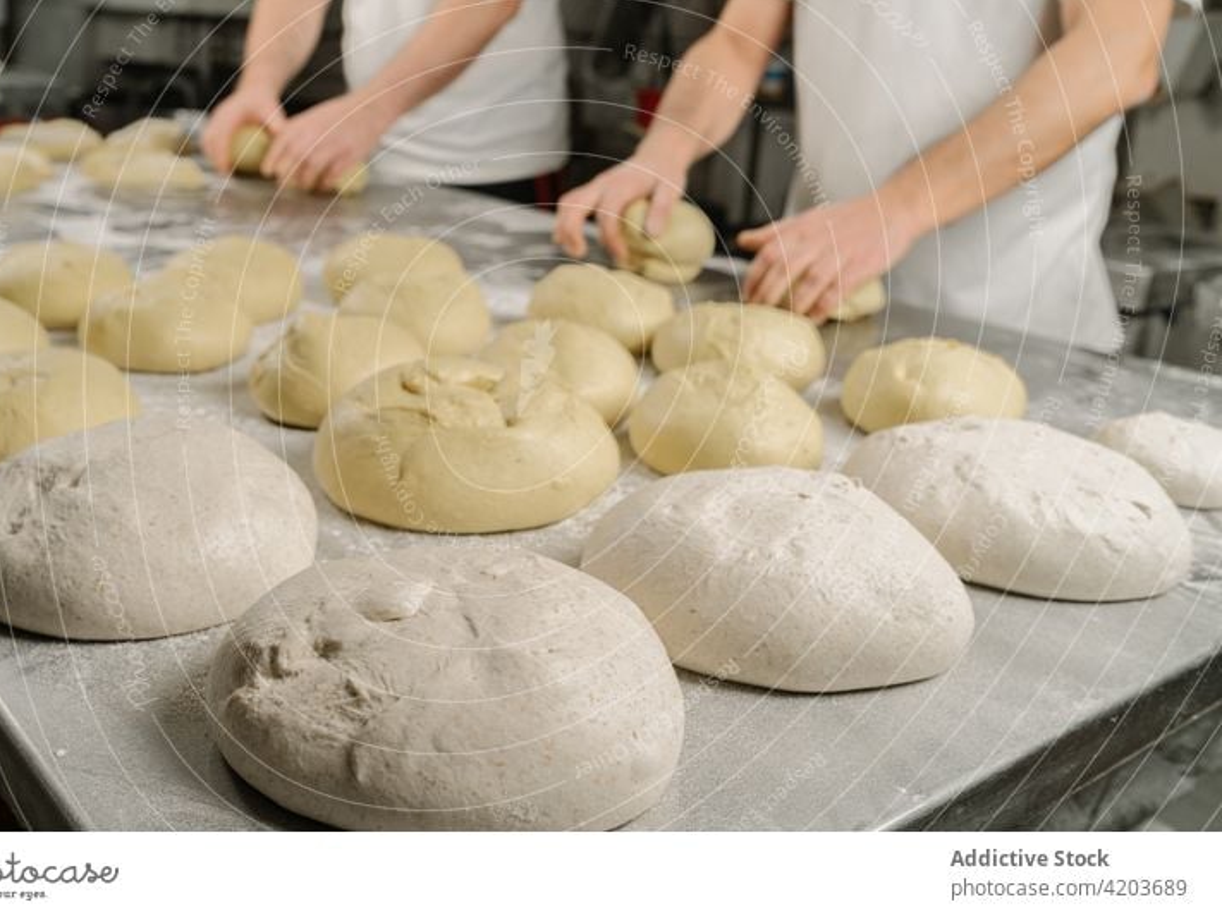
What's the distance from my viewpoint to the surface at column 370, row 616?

946mm

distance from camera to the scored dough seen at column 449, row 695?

901mm

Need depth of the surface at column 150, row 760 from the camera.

929mm

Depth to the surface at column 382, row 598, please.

956mm

